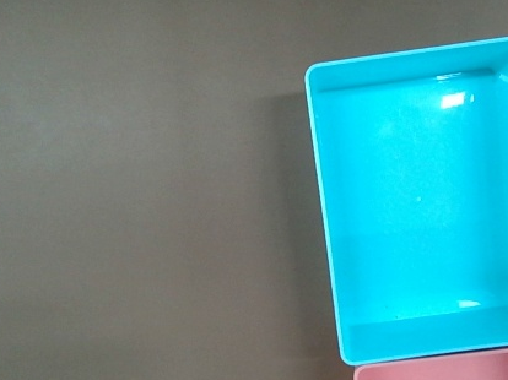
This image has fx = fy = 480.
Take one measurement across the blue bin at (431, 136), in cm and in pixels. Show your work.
Actual span ≈ 32.0 cm
Edge pixels: (422, 49), (459, 350)
Span in the image = √((459 − 422)² + (350 − 49)²) = 303 px
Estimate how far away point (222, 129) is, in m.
0.583
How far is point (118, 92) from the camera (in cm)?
58.0
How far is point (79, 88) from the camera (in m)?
0.581
